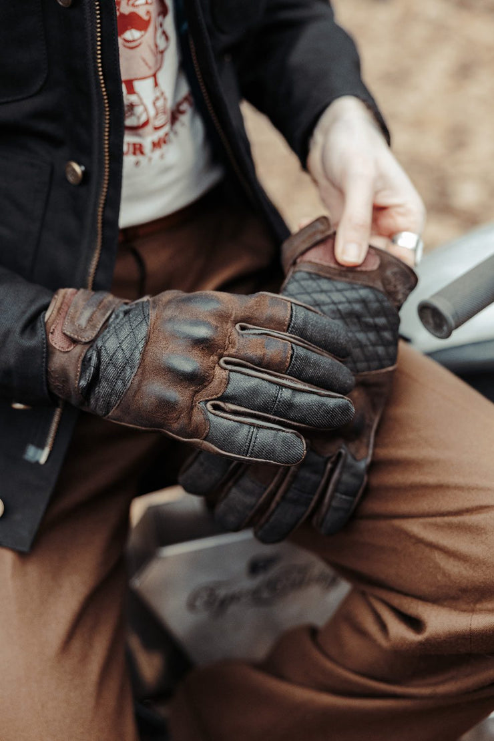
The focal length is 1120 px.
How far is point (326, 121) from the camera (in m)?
0.995
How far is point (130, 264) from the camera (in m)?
0.957
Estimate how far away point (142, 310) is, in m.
0.814
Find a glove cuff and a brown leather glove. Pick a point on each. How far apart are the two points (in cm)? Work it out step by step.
Glove cuff: pixel (73, 336), depth ≈ 81.5 cm
Brown leather glove: pixel (369, 397), depth ≈ 89.2 cm
Difference across the image ≈ 22.9 cm
Depth difference = 89.2 − 81.5 = 7.7 cm
Distance = √(difference across the image² + depth difference²) = √(22.9² + 7.7²) = 24.2 cm
